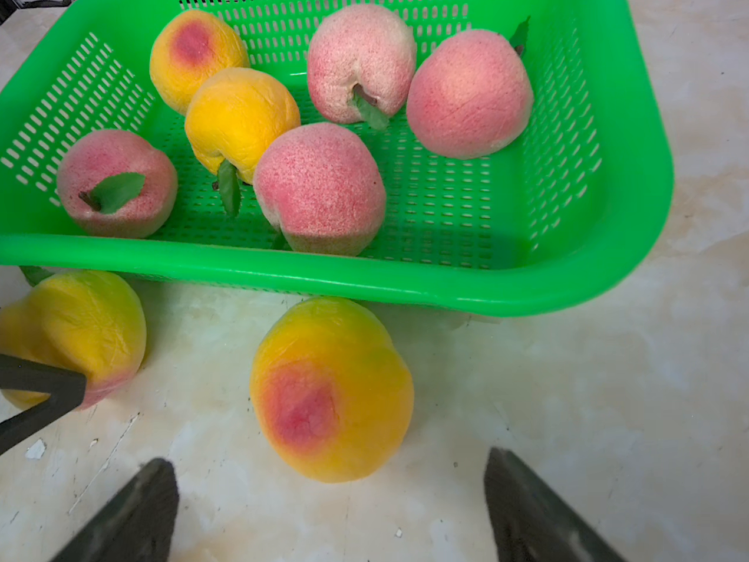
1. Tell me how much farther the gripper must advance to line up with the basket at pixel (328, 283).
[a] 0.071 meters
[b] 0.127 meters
[a] 0.071 meters
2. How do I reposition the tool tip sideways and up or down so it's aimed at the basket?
left by 0.002 meters, then up by 0.009 meters
